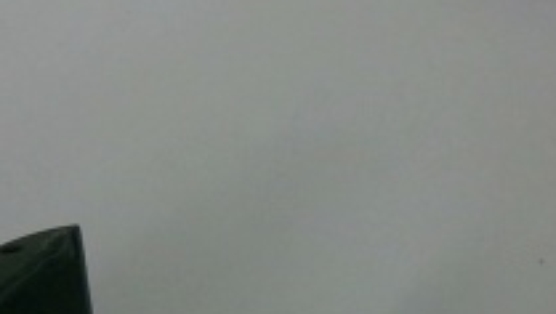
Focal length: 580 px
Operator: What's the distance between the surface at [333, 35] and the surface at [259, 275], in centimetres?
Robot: roughly 11.8 cm
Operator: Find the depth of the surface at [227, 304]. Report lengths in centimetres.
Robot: Estimated at 17.1 cm.
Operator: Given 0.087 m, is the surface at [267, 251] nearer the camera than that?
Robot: No.
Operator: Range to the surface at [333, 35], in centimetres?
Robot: I'd say 24.9 cm.
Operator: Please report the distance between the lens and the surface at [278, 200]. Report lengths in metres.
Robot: I'd estimate 0.195 m.
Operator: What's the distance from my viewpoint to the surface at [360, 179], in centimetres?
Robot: The camera is 19.8 cm from the surface at [360, 179].
